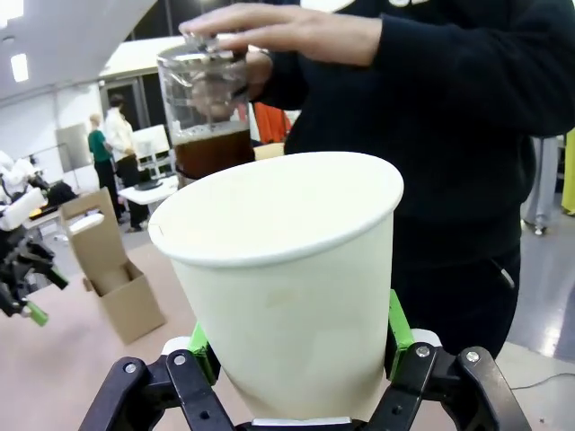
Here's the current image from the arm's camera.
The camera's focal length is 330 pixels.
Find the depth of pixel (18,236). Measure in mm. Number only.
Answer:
355
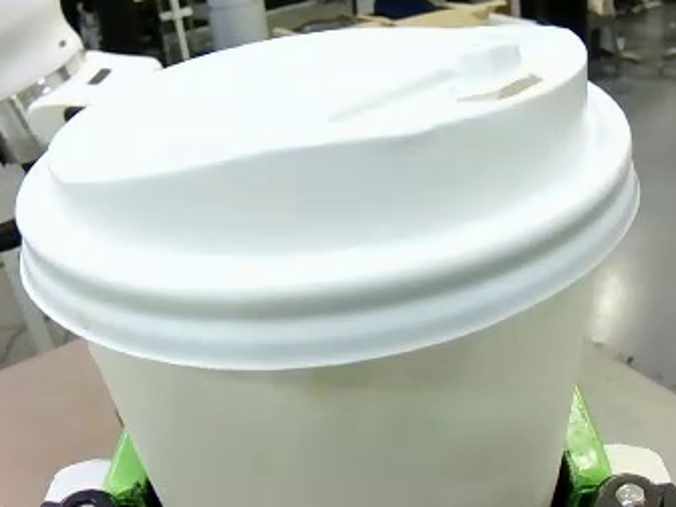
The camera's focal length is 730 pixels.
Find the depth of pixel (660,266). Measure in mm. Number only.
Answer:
2447
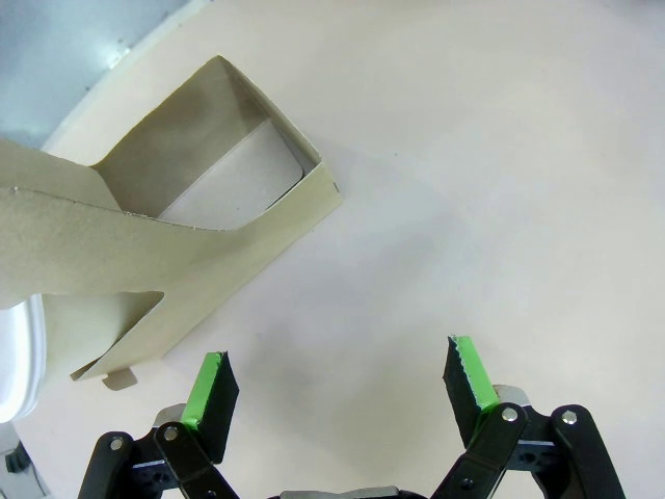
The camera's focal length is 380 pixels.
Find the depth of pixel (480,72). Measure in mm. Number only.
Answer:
240
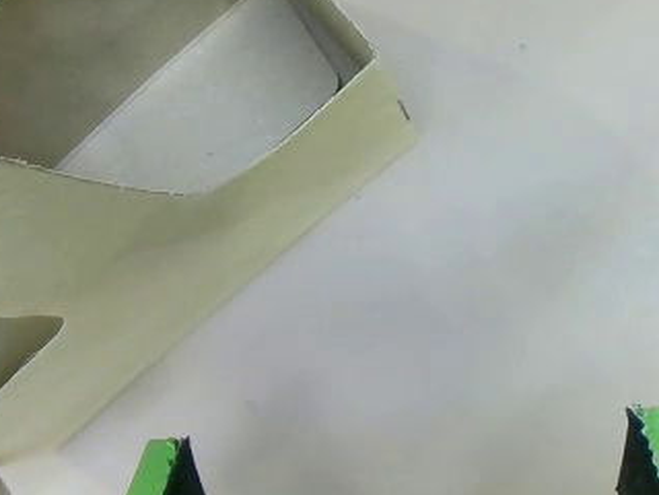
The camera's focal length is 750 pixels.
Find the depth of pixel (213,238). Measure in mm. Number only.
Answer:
199
